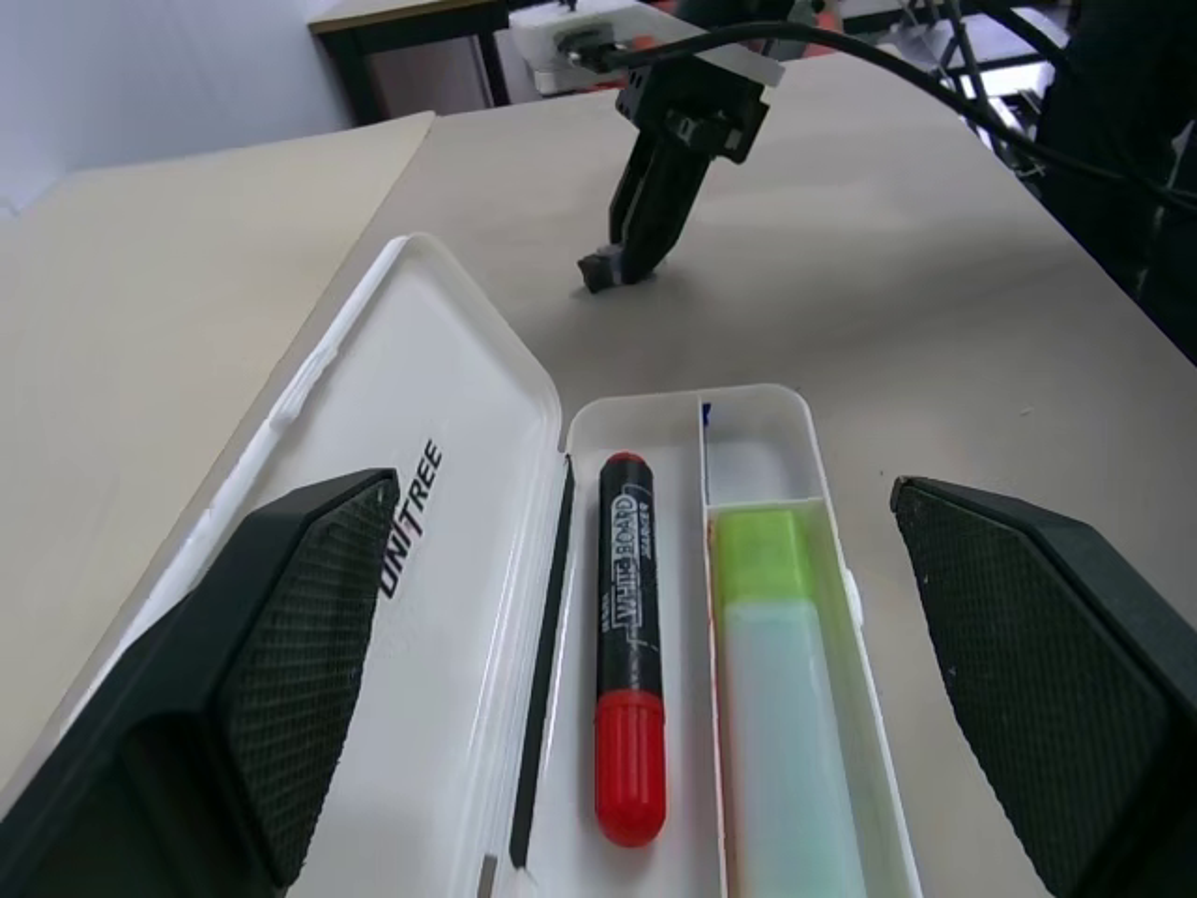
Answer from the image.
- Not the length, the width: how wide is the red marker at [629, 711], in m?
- The red marker at [629, 711] measures 0.016m across.
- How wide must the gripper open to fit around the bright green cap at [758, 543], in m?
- The physical width of the bright green cap at [758, 543] comes out to 0.026m.
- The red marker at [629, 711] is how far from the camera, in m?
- The image puts the red marker at [629, 711] at a depth of 0.181m.
